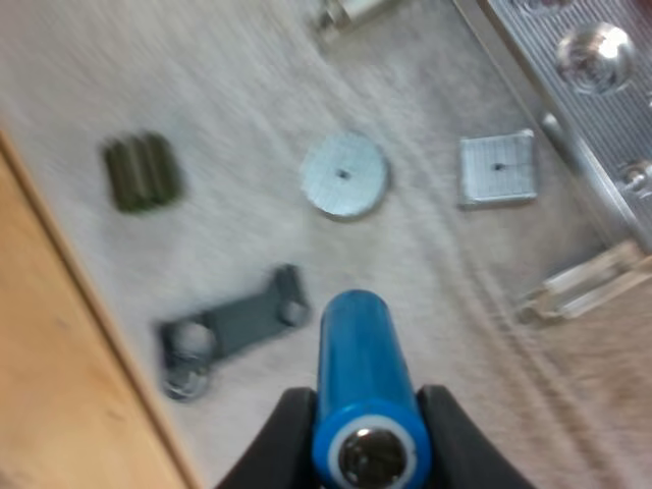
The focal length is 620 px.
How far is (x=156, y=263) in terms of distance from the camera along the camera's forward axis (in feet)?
1.304

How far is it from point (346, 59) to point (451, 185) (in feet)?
0.350

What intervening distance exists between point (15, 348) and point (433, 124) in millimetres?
301

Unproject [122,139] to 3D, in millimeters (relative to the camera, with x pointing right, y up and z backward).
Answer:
(-126, 69, -373)

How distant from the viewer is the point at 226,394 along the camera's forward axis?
382 millimetres

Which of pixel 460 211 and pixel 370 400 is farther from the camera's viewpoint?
pixel 460 211

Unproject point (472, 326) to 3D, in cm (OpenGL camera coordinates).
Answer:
(8.2, -4.3, -37.1)

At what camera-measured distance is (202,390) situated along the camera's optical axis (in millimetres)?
383

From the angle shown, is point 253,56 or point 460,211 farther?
point 253,56

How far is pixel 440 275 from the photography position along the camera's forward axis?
14.82 inches

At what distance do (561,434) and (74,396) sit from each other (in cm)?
29.5

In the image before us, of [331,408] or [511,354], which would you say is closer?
[331,408]

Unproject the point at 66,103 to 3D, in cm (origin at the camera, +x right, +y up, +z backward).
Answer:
(-18.0, 10.2, -42.0)

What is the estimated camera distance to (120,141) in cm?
37.3

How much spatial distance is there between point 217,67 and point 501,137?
190 millimetres

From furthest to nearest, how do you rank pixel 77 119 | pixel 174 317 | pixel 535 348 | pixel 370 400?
pixel 77 119 > pixel 174 317 > pixel 535 348 > pixel 370 400

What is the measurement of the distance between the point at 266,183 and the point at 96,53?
151 millimetres

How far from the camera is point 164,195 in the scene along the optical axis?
37.6 centimetres

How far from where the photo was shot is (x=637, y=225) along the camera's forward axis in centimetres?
31.2

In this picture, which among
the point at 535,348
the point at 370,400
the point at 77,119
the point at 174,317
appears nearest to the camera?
the point at 370,400

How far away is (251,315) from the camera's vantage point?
37.4 cm

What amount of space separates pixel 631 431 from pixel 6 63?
46.4 cm

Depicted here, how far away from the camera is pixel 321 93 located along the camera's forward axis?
400mm
